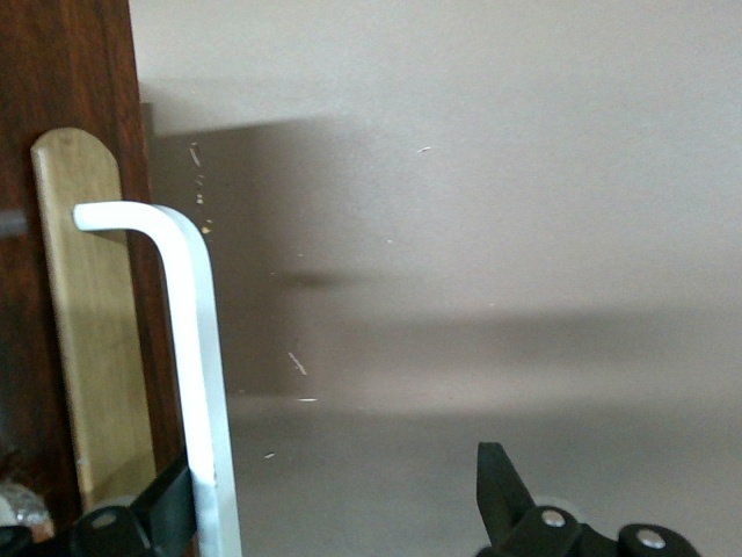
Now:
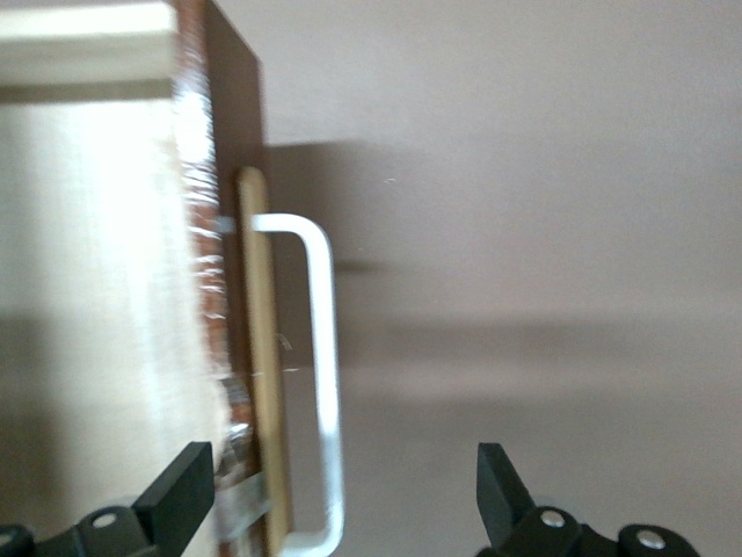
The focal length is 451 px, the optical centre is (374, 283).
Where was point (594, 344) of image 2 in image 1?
[719, 351]
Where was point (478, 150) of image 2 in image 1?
[543, 94]
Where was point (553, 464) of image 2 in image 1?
[667, 518]
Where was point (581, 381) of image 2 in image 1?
[702, 403]
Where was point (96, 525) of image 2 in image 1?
on the gripper
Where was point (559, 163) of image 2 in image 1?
[659, 102]
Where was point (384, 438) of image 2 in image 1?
[432, 484]
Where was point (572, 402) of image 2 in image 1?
[690, 432]
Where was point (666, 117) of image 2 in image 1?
out of view
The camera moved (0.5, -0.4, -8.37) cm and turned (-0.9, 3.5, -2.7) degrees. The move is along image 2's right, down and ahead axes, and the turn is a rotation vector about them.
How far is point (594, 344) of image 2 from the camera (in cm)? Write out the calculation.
Same point in image 1: (719, 351)
Lens distortion: small
Without the rotation = (719, 351) rotated by (0.9, -3.5, 2.7) degrees = (673, 356)
Parallax in x = 673 - 594 = 79 px
Pixels from centre = 673 - 374 = 299 px
Depth = (focal length * move right - pixels from centre * move ahead) / parallax = (451 * 0.5 - 299 * (-8.37)) / 79 = (225.5 - (-2502.63)) / 79 = 2728.13 / 79 = 34.5 cm
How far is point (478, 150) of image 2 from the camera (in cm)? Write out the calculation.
Same point in image 1: (543, 94)
Lens distortion: small
Without the rotation = (543, 94) rotated by (0.9, -3.5, 2.7) degrees = (522, 97)
Parallax in y = 97 - 150 = -53 px
Pixels from centre = 97 - 283 = -186 px
Depth = (focal length * move down - pixels from centre * move ahead) / parallax = (451 * (-0.4) - (-186) * (-8.37)) / (-53) = (-180.4 - 1556.82) / (-53) = -1737.22 / (-53) = 32.8 cm
